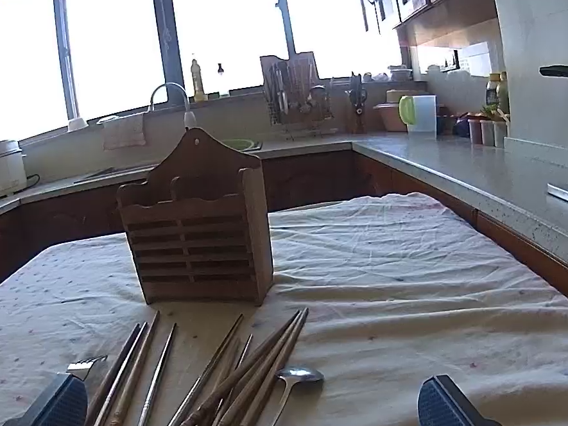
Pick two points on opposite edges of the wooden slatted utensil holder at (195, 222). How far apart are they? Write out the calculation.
Actual size ≈ 18.9 cm
Edges: (185, 133), (202, 299)
Apparent size = √((202 - 185)² + (299 - 133)²) = 167 px
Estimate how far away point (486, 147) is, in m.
0.950
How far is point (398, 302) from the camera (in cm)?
36.1
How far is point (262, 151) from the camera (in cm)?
143.0
